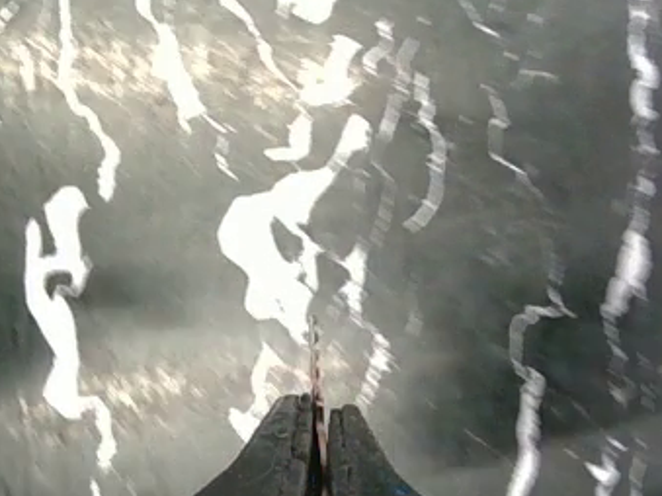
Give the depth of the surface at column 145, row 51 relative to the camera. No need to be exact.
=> 19 cm from the camera.
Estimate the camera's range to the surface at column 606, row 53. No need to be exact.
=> I'd say 25 cm.
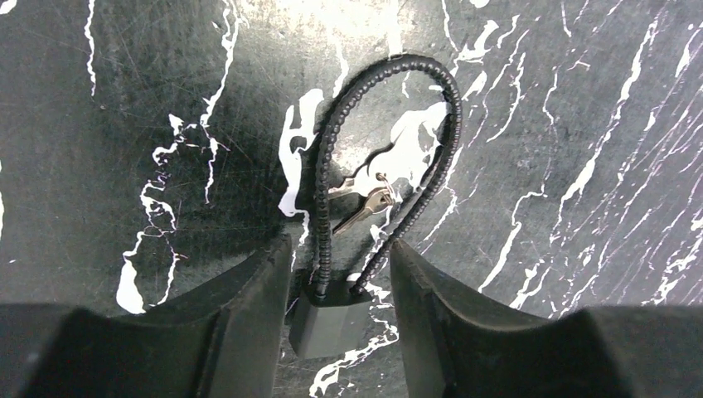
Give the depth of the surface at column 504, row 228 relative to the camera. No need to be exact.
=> 21 cm from the camera.
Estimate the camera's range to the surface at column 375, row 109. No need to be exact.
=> I'd say 14 cm.
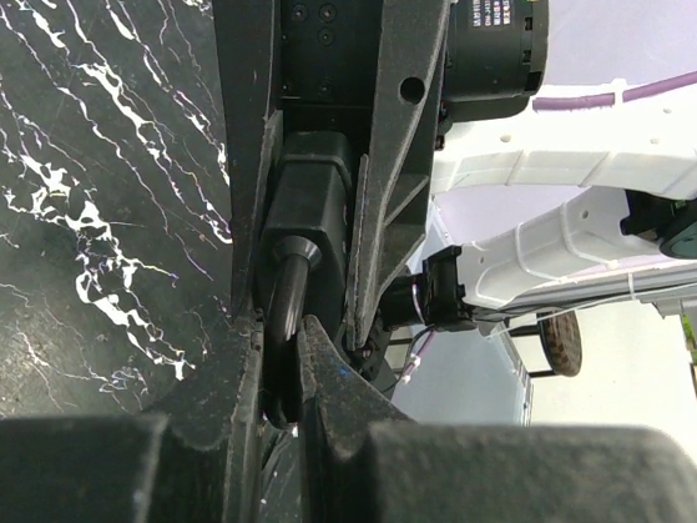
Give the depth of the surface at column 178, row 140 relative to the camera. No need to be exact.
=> 46 cm from the camera.
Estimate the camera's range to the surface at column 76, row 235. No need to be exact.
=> I'd say 36 cm.
